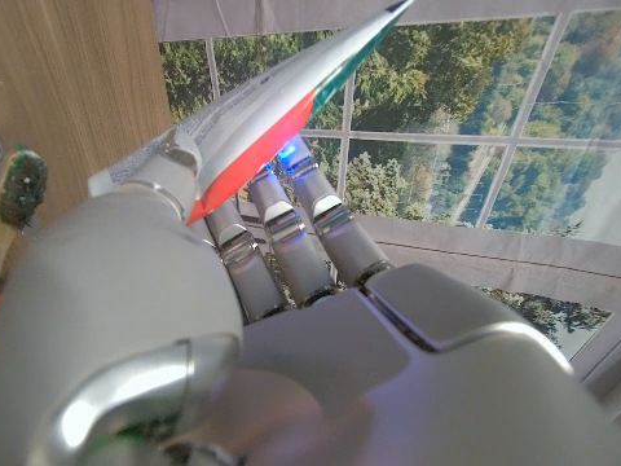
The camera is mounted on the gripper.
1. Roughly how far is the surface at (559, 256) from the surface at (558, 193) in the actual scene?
9.5 cm
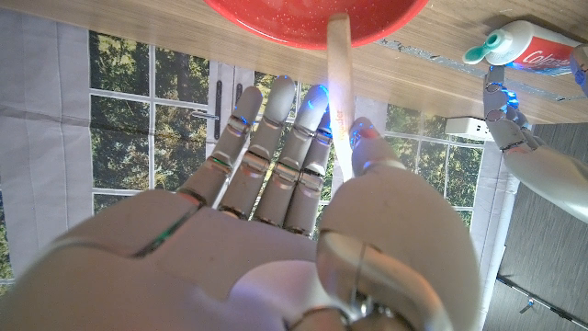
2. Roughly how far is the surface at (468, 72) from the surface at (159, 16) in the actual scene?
48.5 cm
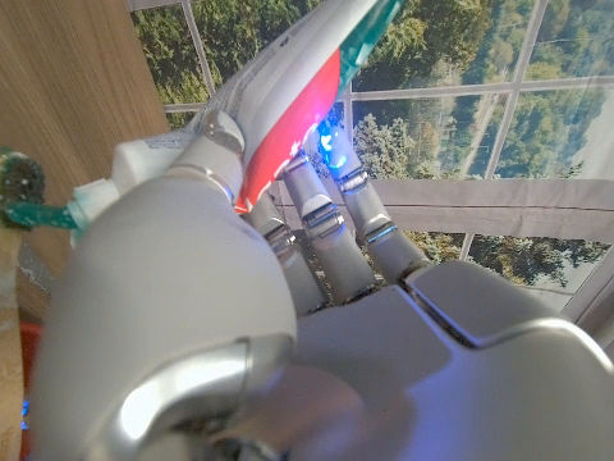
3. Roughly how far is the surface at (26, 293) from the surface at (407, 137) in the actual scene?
46.6 cm
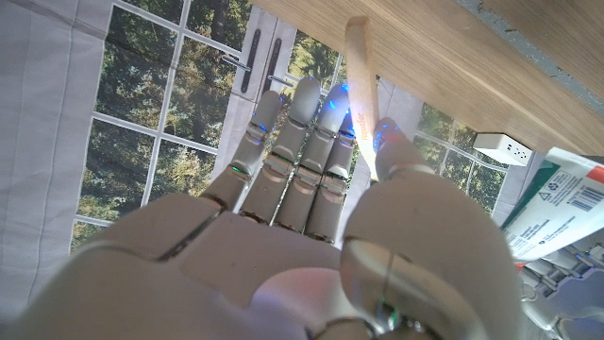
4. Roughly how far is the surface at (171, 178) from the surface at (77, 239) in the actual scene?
21.7 cm
